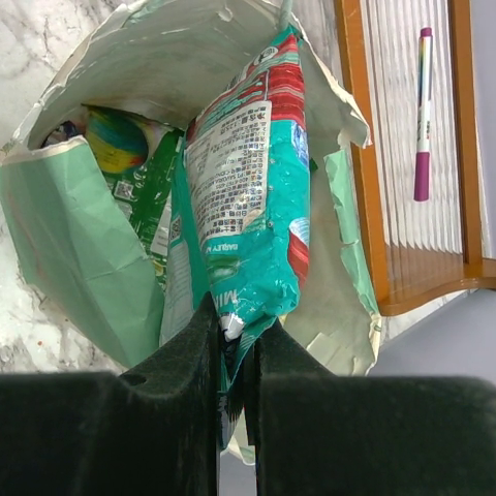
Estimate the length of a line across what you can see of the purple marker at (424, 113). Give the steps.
Actual size ≈ 14.1 cm
Edge pixels: (421, 202), (427, 27)
Size in the image = sqrt((427 - 421)^2 + (202 - 27)^2) = 175 px
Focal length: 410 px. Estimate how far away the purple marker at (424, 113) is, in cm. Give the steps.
Depth = focal length * actual size / size in the image = 410 * 14.1 / 175 = 33.0 cm
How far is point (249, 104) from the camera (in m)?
0.15
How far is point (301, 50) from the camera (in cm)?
17.5
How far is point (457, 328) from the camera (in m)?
0.65
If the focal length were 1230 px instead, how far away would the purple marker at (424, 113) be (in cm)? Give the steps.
Depth = focal length * actual size / size in the image = 1230 * 14.1 / 175 = 99.1 cm
